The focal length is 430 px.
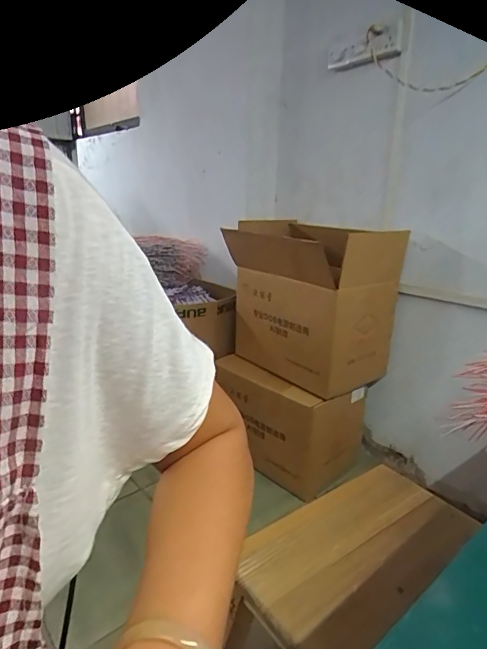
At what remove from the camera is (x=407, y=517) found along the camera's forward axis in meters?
0.648

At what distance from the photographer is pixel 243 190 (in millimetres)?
1656

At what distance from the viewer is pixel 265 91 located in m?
1.619

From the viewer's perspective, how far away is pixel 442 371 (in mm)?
1300

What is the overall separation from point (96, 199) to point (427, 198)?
1254mm

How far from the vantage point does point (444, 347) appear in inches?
49.92

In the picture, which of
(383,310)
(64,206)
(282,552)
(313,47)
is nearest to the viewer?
(64,206)

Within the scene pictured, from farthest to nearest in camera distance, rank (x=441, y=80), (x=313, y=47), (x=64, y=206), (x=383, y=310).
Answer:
(x=313, y=47) → (x=383, y=310) → (x=441, y=80) → (x=64, y=206)

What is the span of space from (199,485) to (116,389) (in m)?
0.106

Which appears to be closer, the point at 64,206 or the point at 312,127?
the point at 64,206

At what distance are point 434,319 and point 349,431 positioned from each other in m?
0.464

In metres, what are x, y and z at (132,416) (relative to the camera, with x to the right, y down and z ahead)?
(-0.075, 0.063, 0.289)

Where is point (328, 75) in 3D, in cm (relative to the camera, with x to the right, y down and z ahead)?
(30.3, -88.6, 151.5)

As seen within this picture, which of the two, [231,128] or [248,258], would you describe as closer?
[248,258]

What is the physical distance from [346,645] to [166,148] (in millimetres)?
1797

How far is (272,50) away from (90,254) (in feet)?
5.537

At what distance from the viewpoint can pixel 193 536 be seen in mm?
288

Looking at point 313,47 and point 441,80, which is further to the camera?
point 313,47

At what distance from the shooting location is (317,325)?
128.8cm

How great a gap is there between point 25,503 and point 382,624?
0.465 meters

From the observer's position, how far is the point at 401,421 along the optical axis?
1.476m

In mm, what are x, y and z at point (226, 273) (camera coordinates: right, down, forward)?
(-66, -194, 1630)

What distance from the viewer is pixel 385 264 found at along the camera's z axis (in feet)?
4.138
